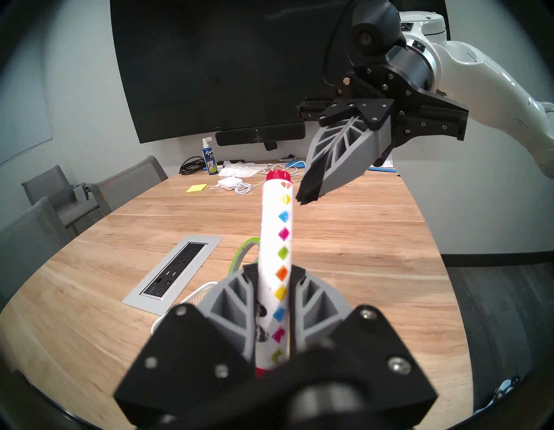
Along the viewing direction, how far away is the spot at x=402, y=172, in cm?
106

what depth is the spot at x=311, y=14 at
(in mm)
717

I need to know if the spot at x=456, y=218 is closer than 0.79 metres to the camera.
no

